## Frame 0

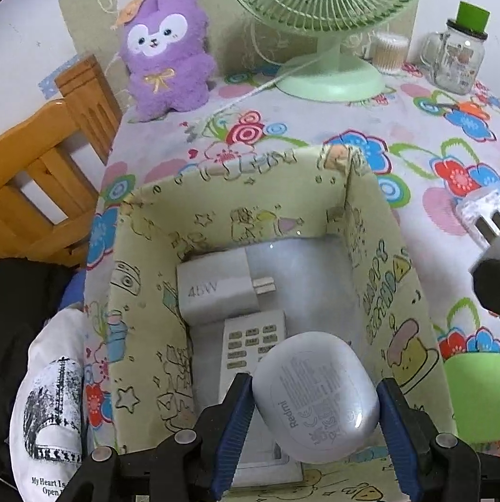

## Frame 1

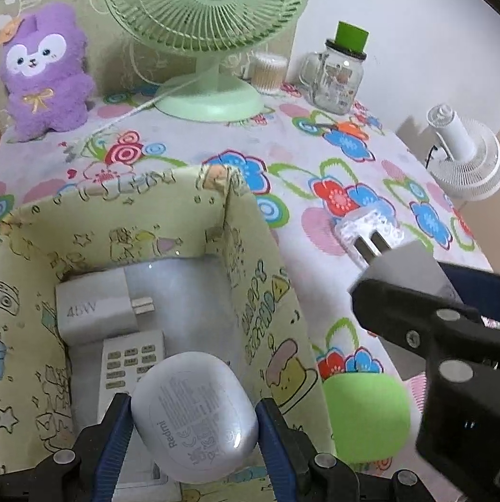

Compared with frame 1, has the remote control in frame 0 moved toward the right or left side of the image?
right
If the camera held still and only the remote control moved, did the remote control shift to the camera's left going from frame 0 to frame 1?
yes
